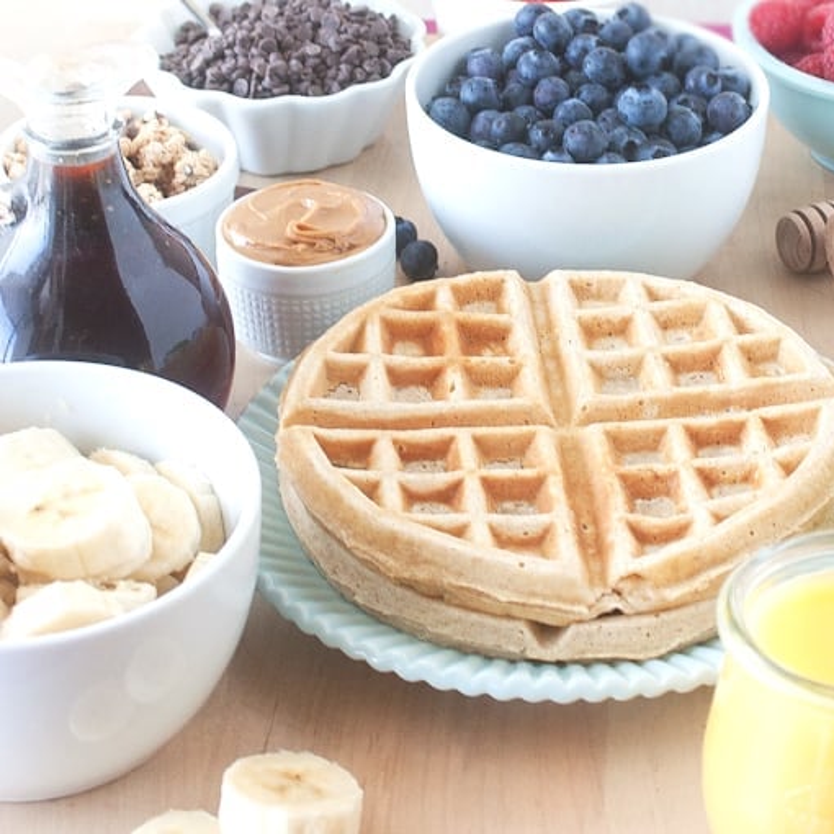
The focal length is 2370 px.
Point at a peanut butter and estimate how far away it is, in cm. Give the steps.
Position in the image: (303, 223)
Endpoints: (221, 229), (385, 218)
Span in pixels = sqrt((385 - 221)^2 + (229 - 218)^2) = 164 px
Actual span ≈ 6.1 cm
Depth = focal length * actual span / span in pixels = 2370 * 6.1 / 164 = 88.2 cm
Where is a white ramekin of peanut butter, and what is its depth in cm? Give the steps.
Position in the image: (301, 260)
Endpoints: (233, 313), (380, 200)
Span in pixels = sqrt((380 - 233)^2 + (313 - 200)^2) = 185 px
Actual span ≈ 6.8 cm
Depth = focal length * actual span / span in pixels = 2370 * 6.8 / 185 = 87.1 cm
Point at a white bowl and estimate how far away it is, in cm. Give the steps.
Position in the image: (582, 195)
Endpoints: (416, 169), (746, 198)
Span in pixels = sqrt((746 - 416)^2 + (198 - 169)^2) = 331 px
Actual span ≈ 12.5 cm
Depth = focal length * actual span / span in pixels = 2370 * 12.5 / 331 = 89.5 cm
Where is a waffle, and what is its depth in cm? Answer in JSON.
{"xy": [556, 458], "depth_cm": 78.4}
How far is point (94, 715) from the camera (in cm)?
66.9
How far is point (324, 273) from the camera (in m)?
0.863
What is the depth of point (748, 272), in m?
0.955
